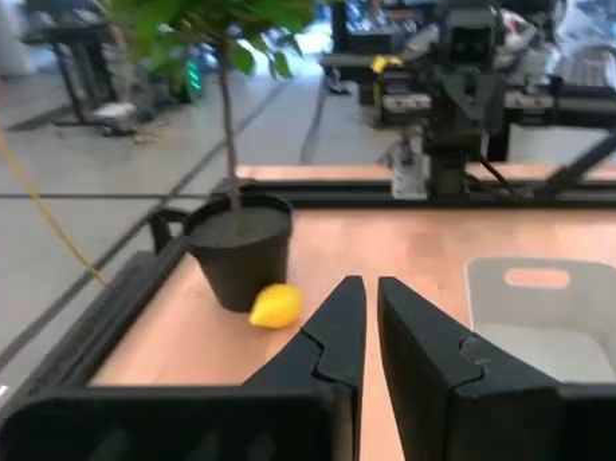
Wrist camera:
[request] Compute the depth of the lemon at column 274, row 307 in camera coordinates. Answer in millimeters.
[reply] 441 millimeters.
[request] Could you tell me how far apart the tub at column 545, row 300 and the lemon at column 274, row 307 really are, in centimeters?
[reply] 26.4 centimeters.
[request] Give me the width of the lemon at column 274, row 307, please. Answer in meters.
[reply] 0.048 meters.
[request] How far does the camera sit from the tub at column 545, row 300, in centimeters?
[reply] 41.3 centimeters.
